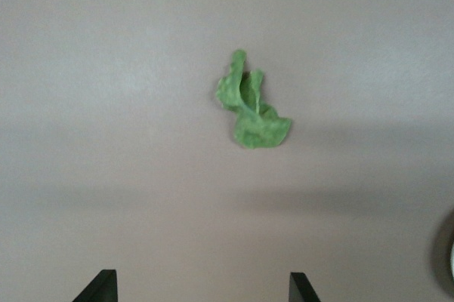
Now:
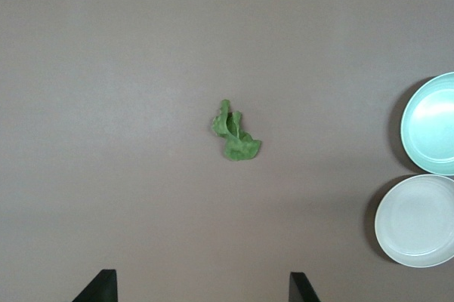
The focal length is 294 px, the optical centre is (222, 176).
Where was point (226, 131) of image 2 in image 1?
[238, 102]
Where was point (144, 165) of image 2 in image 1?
[112, 149]
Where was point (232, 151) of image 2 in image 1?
[246, 134]
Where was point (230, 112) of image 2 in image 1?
[246, 71]
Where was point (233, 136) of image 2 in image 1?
[250, 110]
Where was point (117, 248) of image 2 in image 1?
[75, 263]
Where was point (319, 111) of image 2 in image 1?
[389, 76]
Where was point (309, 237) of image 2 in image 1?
[350, 263]
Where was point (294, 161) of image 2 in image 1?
[341, 153]
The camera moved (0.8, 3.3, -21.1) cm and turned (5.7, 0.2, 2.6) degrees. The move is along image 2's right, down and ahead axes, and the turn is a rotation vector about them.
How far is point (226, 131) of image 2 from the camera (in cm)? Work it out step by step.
In image 1: (238, 102)
Lens distortion: small
With the camera's turn undone = (238, 102) rotated by (-5.7, -0.2, -2.6) degrees = (234, 132)
Disparity in x = 234 − 226 = 8 px, too small to triangulate
Depth by eye ≈ 56.8 cm
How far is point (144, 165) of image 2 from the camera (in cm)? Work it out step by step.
In image 1: (112, 149)
Lens distortion: small
With the camera's turn undone = (112, 149) rotated by (-5.7, -0.2, -2.6) degrees = (111, 183)
Disparity in x = 111 − 144 = -33 px
Pixels from centre = 111 − 222 = -111 px
Depth = (focal length × move right − pixels from centre × move ahead) / disparity = (294 × 0.8 − (-111) × (-21.1)) / (-33) = (235.2 − 2342.1) / (-33) = -2106.9 / (-33) = 63.8 cm
